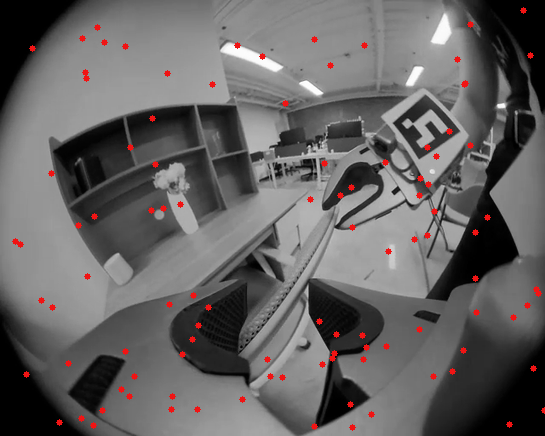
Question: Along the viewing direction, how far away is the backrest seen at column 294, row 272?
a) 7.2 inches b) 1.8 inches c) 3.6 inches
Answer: c)

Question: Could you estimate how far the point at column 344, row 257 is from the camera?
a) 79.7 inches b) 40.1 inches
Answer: b)

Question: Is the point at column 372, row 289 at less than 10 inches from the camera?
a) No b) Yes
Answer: a)

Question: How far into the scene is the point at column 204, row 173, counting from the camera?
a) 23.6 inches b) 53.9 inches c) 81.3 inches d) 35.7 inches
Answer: a)

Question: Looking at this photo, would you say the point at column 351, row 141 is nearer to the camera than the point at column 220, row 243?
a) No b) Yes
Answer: a)

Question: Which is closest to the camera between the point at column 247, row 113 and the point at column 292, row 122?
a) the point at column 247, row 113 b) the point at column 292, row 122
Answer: a)

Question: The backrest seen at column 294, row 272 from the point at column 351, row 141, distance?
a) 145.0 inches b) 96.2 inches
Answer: b)

